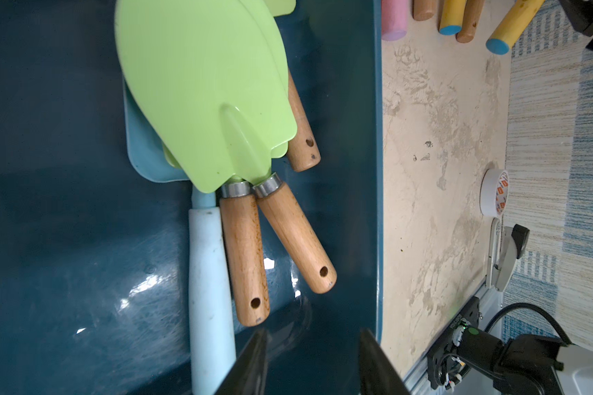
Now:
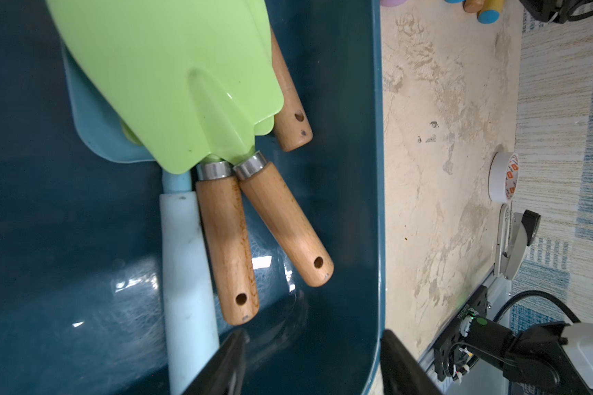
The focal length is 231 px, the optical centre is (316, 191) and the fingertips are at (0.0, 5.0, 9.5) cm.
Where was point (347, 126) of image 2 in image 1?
[351, 152]
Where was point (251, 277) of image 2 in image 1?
[264, 283]
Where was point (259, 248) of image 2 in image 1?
[269, 257]
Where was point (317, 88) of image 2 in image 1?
[325, 117]
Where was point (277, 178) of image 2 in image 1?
[290, 196]
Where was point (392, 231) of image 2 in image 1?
[389, 243]
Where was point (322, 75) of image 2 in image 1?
[331, 106]
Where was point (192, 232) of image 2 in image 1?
[216, 242]
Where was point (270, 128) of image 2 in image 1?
[284, 152]
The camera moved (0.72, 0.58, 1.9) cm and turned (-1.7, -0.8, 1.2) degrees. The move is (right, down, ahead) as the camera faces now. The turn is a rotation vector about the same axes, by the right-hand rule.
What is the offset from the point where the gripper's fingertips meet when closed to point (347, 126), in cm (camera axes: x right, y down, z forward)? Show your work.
Same point in image 1: (351, 152)
Lens distortion: small
With the camera's turn undone = (351, 152) rotated by (1.7, 0.8, -1.2) degrees = (354, 144)
Disparity in y = 144 - 126 = 18 px
Pixels from centre = 144 - 191 = -47 px
Depth = (focal length × move down - pixels from centre × move ahead) / disparity = (231 × 0.58 - (-47) × 1.9) / 18 = (133.98 - (-89.3)) / 18 = 223.28 / 18 = 12.4 cm
Right of the camera ≈ 1.6 cm
Down from the camera ≈ -3.3 cm
From the fingertips = (right, down, depth) - fingertips = (1.6, -3.3, 12.4) - (0.0, 5.0, 9.5) = (1.6, -8.3, 2.9) cm
Between the fingers? no
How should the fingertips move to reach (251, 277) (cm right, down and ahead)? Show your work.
Same point in image 1: (264, 283)
Lens distortion: small
With the camera's turn undone = (264, 283) rotated by (1.7, 0.8, -1.2) degrees = (270, 276)
Disparity in x = 270 - 251 = 19 px
Pixels from centre = 270 - 316 = -46 px
Depth = (focal length × move right - pixels from centre × move ahead) / disparity = (231 × 0.72 - (-46) × 1.9) / 19 = (166.32 - (-87.4)) / 19 = 253.72 / 19 = 13.4 cm
Right of the camera ≈ -3.8 cm
Down from the camera ≈ 4.7 cm
From the fingertips = (right, down, depth) - fingertips = (-3.8, 4.7, 13.4) - (0.0, 5.0, 9.5) = (-3.8, -0.3, 3.9) cm
Between the fingers? no
